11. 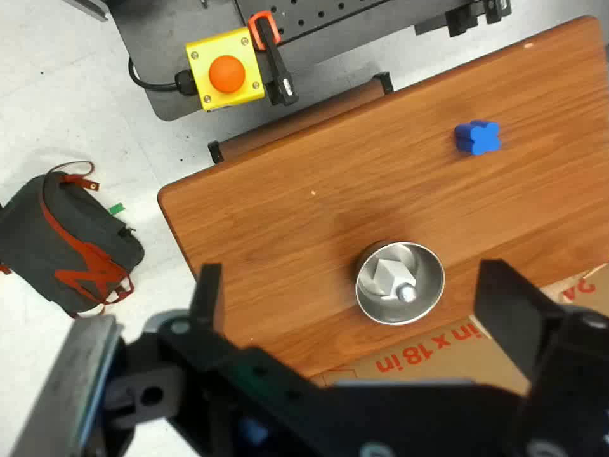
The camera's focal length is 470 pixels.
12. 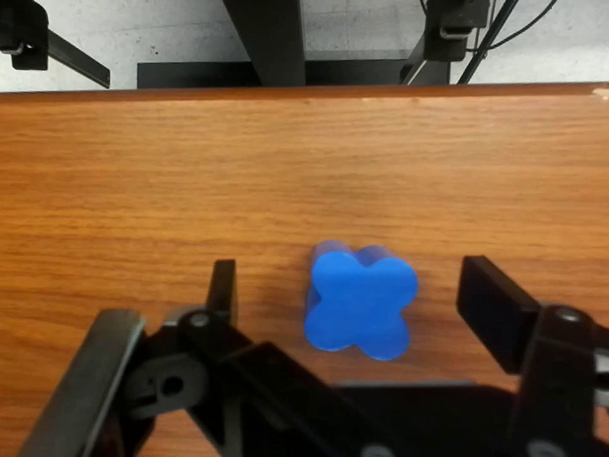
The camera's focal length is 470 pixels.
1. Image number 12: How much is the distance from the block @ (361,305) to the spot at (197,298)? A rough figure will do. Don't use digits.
Eight centimetres.
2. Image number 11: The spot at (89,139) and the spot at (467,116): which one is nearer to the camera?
The spot at (467,116).
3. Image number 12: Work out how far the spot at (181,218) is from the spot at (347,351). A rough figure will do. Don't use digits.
Ten centimetres.
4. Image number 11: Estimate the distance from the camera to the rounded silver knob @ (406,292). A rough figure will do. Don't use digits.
Sixty-one centimetres.
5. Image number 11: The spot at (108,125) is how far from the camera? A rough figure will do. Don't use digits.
One hundred twenty-two centimetres.
